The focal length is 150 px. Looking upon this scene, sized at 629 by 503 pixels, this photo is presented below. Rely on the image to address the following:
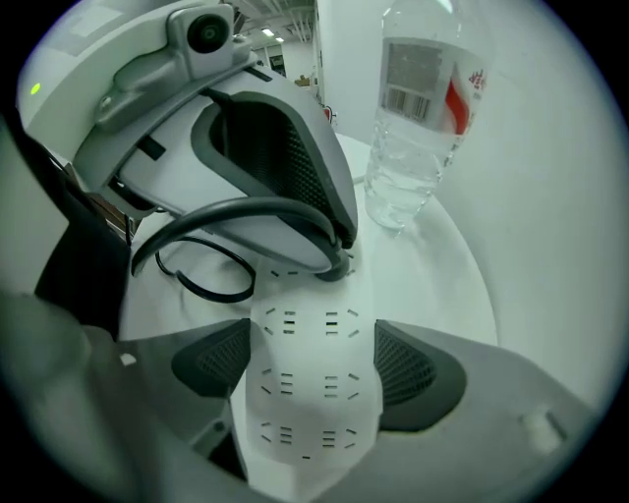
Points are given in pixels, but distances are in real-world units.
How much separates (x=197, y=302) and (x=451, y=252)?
299 mm

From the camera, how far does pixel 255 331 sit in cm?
8.8

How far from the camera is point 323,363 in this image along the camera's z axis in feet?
0.266

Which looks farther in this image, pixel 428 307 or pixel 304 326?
pixel 428 307

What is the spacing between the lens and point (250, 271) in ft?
0.465

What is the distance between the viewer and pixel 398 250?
0.139 m

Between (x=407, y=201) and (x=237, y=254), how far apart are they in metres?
0.176

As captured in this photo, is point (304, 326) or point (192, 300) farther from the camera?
point (192, 300)

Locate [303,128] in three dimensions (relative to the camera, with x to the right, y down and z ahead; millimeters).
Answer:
(-5, -59, 61)

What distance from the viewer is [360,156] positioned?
21.9cm

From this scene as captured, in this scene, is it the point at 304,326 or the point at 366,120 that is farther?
the point at 366,120

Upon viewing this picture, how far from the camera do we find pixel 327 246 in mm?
69

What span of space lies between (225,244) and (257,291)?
0.325ft

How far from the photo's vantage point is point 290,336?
0.087 metres

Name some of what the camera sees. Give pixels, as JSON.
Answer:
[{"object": "stiff white power strip", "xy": [306, 432]}]

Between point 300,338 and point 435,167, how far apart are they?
14.5 cm

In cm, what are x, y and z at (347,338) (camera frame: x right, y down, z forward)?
(2.2, 5.8, 8.6)

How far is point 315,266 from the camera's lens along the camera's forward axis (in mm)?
69
